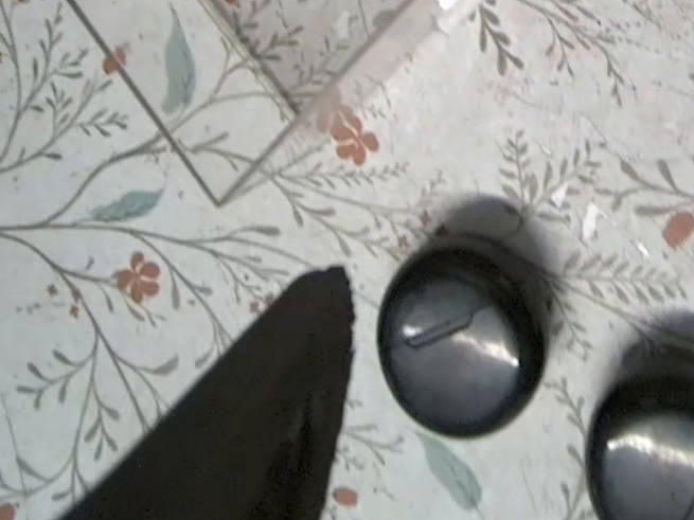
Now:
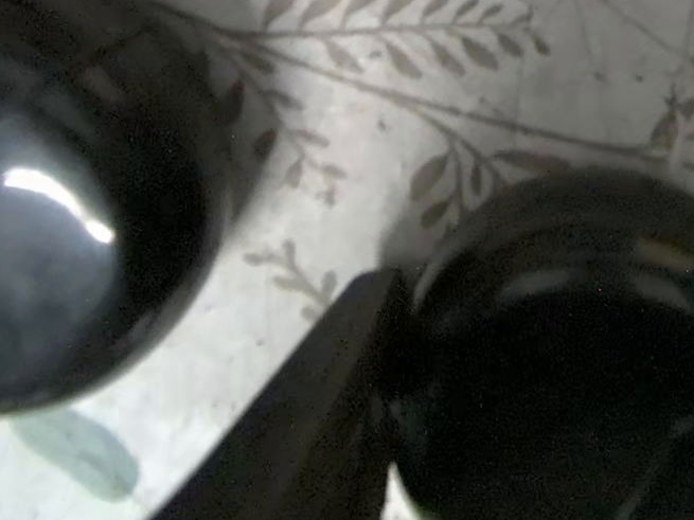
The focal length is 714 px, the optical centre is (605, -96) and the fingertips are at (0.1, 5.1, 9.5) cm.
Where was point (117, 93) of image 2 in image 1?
[521, 298]
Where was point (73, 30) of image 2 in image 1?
[505, 271]
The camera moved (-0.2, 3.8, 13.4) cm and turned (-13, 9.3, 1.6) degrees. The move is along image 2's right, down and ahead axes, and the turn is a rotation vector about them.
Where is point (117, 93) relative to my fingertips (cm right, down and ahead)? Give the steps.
Match in image 1: (521, 298)
Lens distortion: small
With the camera's turn undone = (521, 298) rotated by (13, -9.3, -1.6) degrees = (422, 119)
Parallax in x = 422 − 117 = 305 px
Pixels from centre = 422 − 605 = -183 px
Depth = (focal length × move right − pixels from centre × move ahead) / parallax = (714 × (-0.2) − (-183) × 13.4) / 305 = (-142.8 − (-2452.2)) / 305 = 2309.4 / 305 = 7.6 cm
Right of the camera = (x − centre x) × depth / focal length = (117 − 605) × 7.6 / 714 = -5.2 cm
Down from the camera = (y − centre y) × depth / focal length = (93 − (-96)) × 7.6 / 714 = 2.0 cm
From the fingertips = (right, down, depth) − fingertips = (-5.2, 2.0, 7.6) − (0.1, 5.1, 9.5) = (-5.3, -3.1, -1.9) cm
Is that point where the fingertips would close? no
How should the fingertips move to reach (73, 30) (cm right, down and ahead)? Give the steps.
Match in image 1: (505, 271)
Lens distortion: small
With the camera's turn undone = (505, 271) rotated by (13, -9.3, -1.6) degrees = (404, 97)
Parallax in x = 404 − 73 = 331 px
Pixels from centre = 404 − 605 = -201 px
Depth = (focal length × move right − pixels from centre × move ahead) / parallax = (714 × (-0.2) − (-201) × 13.4) / 331 = (-142.8 − (-2693.4)) / 331 = 2550.6 / 331 = 7.7 cm
Right of the camera = (x − centre x) × depth / focal length = (73 − 605) × 7.7 / 714 = -5.7 cm
Down from the camera = (y − centre y) × depth / focal length = (30 − (-96)) × 7.7 / 714 = 1.4 cm
From the fingertips = (right, down, depth) − fingertips = (-5.7, 1.4, 7.7) − (0.1, 5.1, 9.5) = (-5.8, -3.7, -1.8) cm
Is that point where the fingertips would close? no
